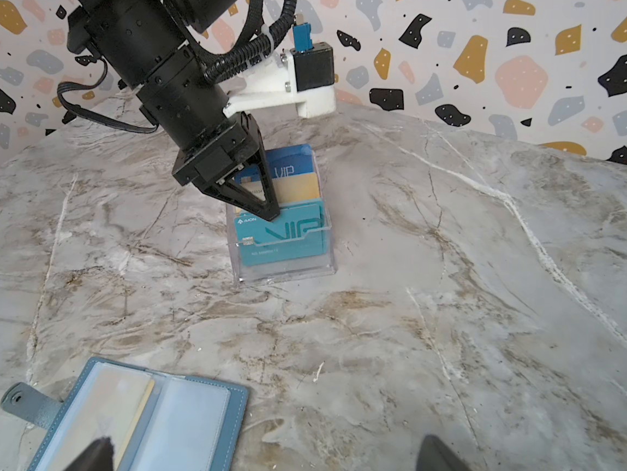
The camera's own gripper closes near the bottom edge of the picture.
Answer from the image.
Should the hand be moved left or right to match up with the yellow-tan credit card near (113, 411)?
Answer:
Left
Along the gripper's pointing direction, how far is the fingertip plane from the yellow-tan credit card near (113, 411)?
Answer:
15.3 centimetres
